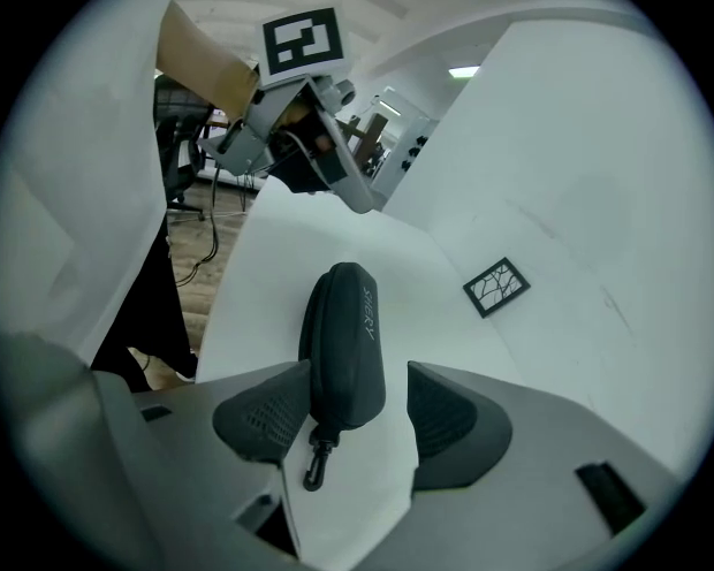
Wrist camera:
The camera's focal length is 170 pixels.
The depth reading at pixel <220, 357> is 12.2 centimetres.
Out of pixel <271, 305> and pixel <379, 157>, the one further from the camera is pixel <379, 157>.
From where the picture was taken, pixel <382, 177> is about 432.4 centimetres away.
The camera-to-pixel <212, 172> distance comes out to 130.4 centimetres.
